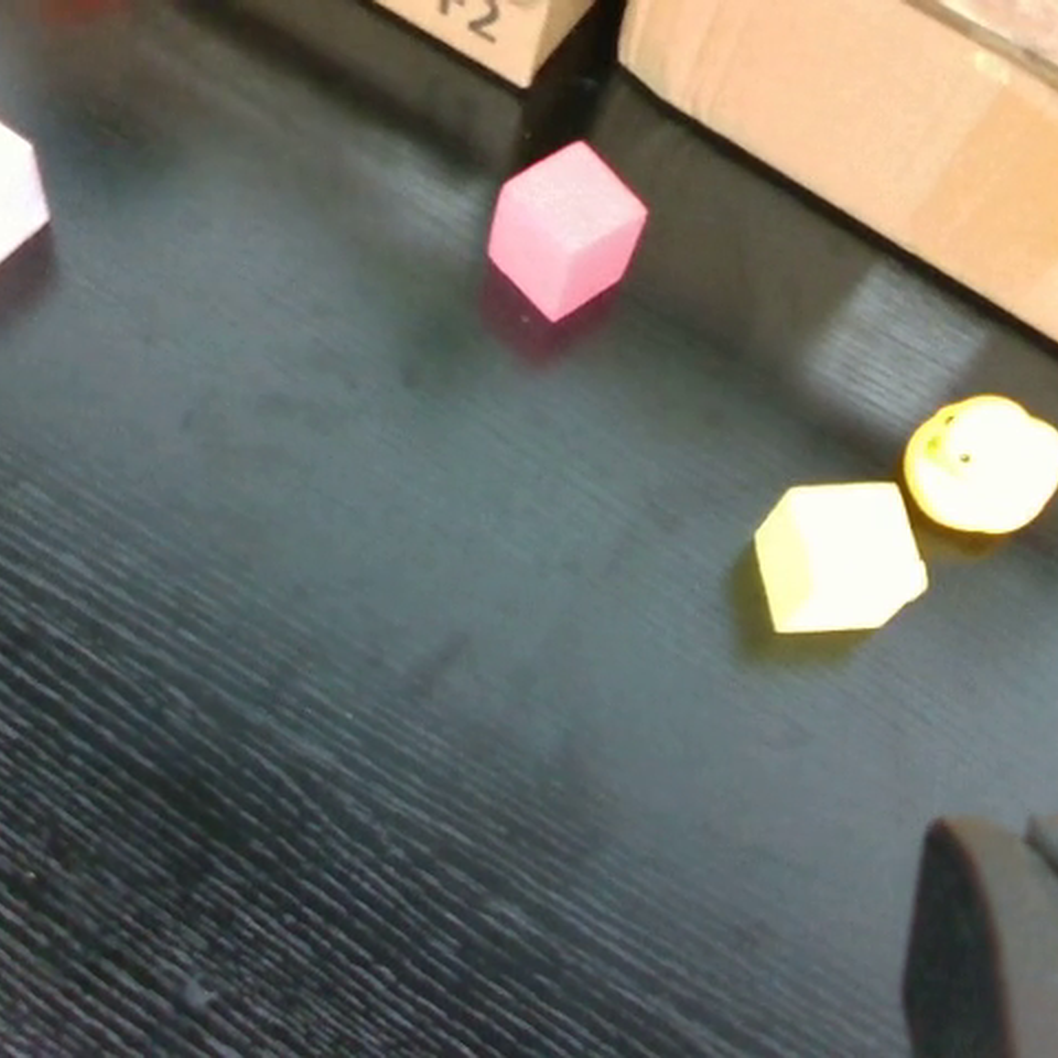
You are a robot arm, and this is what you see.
I'd like to know the width of the pink cube near (567, 225). Report lengths in cm. Digits only.

5.0

If you measured straight from the toy duck near (984, 463) to the yellow cube near (836, 549) with a ruler, what would you get? Report lengths in cm. Digits only.

6.9

The toy duck width? Report lengths in cm. Digits only.

4.8

What depth does the camera see the toy duck at? Report lengths in cm. Digits only.

44.0

Across, is the yellow cube near (836, 549) bigger than 3.7 cm?

yes

